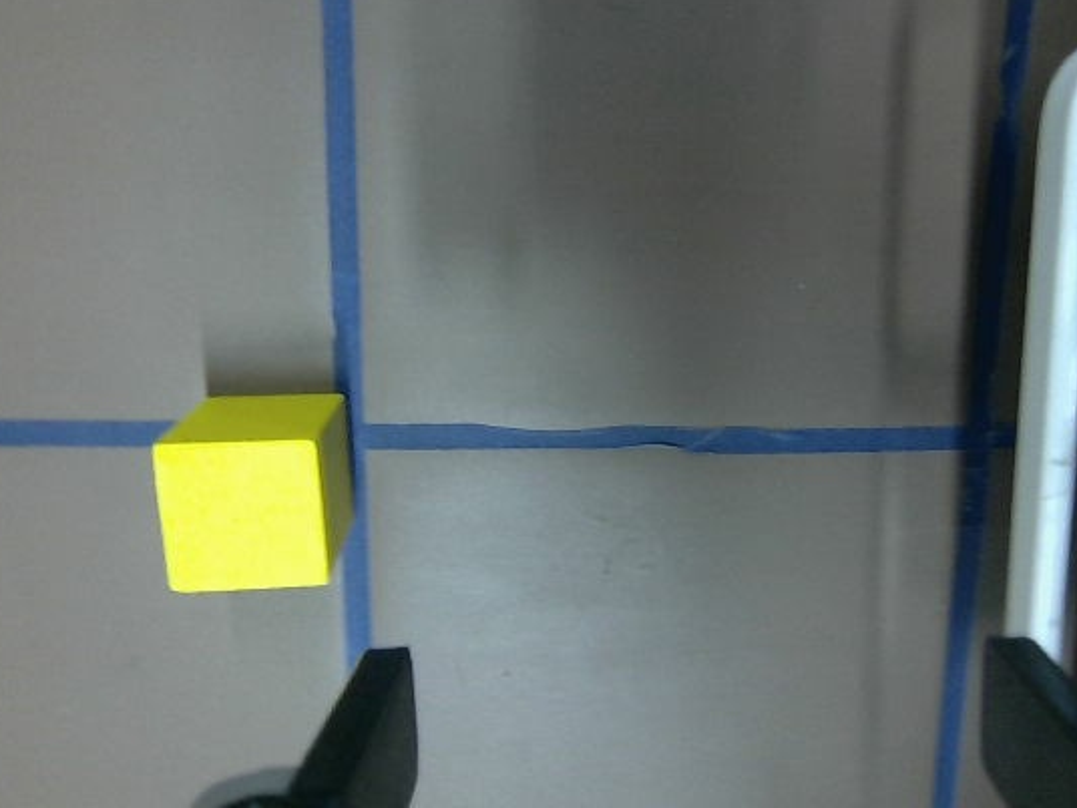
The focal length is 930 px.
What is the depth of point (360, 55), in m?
0.318
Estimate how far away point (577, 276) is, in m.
0.342
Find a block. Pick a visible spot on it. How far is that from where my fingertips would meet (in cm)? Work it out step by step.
Where the fingertips would meet: at (690, 662), depth ≈ 16.0 cm
Block: at (254, 467), depth ≈ 29.7 cm
Ahead = object depth - fingertip depth = 29.7 - 16.0 = 13.7 cm
Right of the fingertips ≈ -12.9 cm
Down from the fingertips ≈ -1.3 cm
Straight-line distance = √(ahead² + right² + down²) = √(13.7² + (-12.9)² + (-1.3)²) = 18.9 cm
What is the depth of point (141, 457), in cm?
33.9
